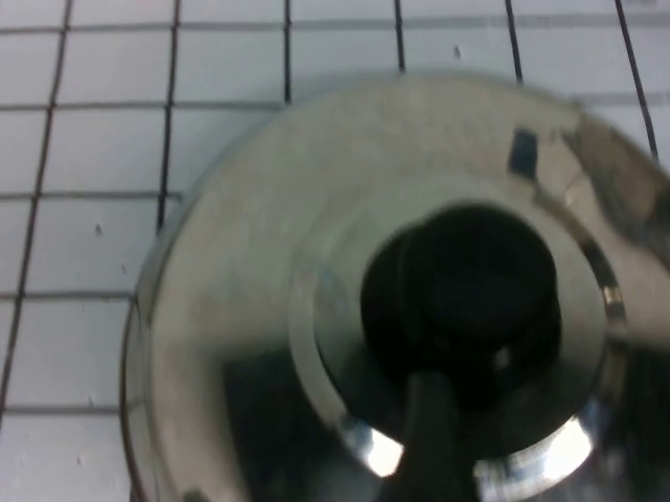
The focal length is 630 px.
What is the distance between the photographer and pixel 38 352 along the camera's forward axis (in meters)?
0.246

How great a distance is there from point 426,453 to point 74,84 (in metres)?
0.277

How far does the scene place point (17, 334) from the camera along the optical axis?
249 millimetres

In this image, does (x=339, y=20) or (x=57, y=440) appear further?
(x=339, y=20)

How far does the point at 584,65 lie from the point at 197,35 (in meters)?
0.188

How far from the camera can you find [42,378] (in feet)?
0.794

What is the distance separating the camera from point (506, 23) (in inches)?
12.43

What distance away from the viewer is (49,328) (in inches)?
9.84

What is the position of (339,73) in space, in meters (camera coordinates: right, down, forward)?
(0.004, -0.089, 0.304)

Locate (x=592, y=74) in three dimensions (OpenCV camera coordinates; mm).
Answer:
(124, -88, 303)

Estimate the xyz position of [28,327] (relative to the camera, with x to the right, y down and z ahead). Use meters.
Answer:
(-0.118, 0.027, 0.250)

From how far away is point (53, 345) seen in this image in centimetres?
24.7

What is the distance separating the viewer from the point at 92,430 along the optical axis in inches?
9.20

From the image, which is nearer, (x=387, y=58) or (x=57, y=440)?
(x=57, y=440)

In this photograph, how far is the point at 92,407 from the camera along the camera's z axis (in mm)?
237

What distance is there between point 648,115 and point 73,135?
0.863 ft

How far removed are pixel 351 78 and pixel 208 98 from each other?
6.8 cm

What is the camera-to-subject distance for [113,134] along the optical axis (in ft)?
0.946

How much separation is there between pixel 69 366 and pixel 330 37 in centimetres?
19.3

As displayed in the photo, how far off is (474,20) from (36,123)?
0.706 ft
